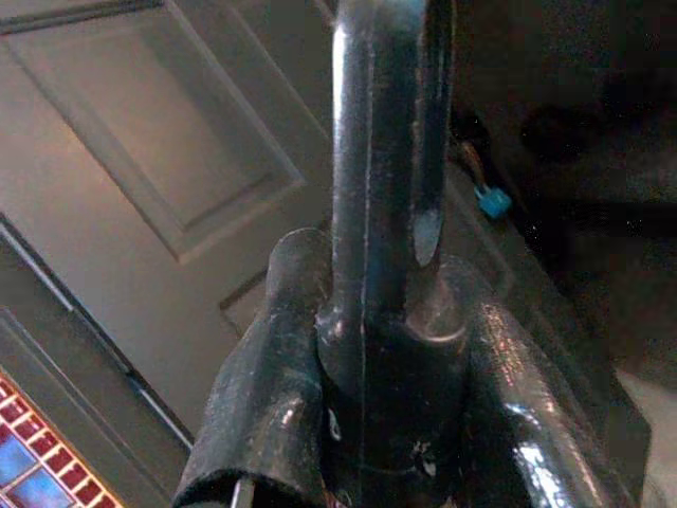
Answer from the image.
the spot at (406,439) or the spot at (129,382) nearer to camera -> spot at (406,439)
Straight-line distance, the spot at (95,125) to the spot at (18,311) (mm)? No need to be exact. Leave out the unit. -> 238
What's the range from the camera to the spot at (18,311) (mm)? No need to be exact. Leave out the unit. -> 436
